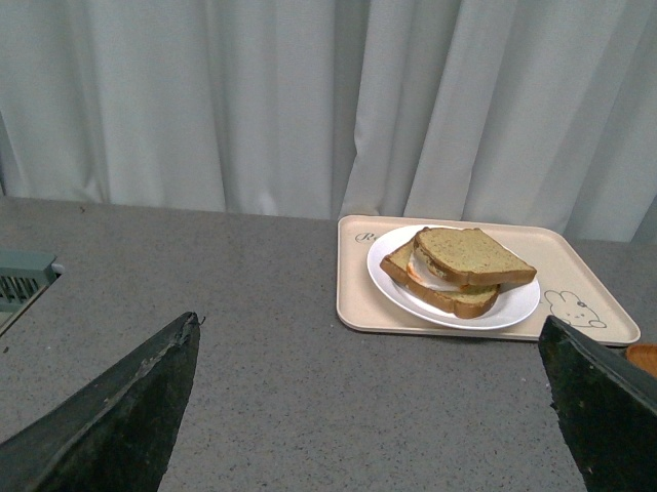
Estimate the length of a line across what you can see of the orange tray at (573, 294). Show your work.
Actual size ≈ 38.4 cm
Opposite edges: (337, 272), (604, 287)
Size in pixels = √((604 − 337)² + (287 − 272)²) = 267 px
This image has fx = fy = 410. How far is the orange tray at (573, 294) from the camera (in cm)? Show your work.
Distance from the camera = focal length × actual size / size in pixels = 410 × 38.4 / 267 = 59.0 cm
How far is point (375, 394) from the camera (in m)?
0.409
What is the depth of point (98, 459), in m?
0.063
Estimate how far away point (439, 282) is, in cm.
50.0
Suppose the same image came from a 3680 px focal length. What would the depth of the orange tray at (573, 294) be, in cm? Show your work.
Distance from the camera = focal length × actual size / size in pixels = 3680 × 38.4 / 267 = 529.3 cm
